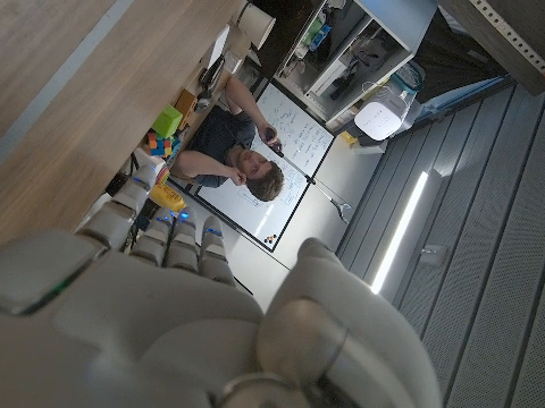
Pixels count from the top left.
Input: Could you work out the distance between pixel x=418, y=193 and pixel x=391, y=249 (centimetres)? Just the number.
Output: 48.4
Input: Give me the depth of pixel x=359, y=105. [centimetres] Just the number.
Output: 244.9
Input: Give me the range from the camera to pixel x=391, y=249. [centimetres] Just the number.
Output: 196.1
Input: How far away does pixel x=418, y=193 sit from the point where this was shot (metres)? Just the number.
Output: 2.122
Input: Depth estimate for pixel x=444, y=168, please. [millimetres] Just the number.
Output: 2260
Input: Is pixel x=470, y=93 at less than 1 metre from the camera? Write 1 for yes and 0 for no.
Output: 0
